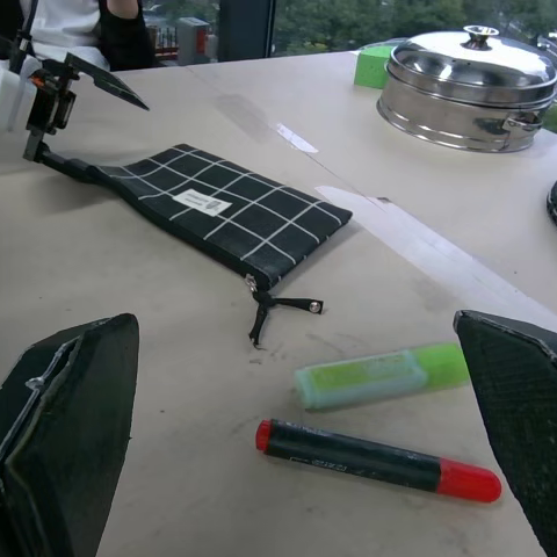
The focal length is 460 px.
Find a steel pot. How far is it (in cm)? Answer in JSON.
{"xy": [470, 76], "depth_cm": 50.8}
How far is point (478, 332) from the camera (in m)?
0.092
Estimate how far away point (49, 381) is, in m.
0.066
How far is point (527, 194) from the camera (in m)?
0.455
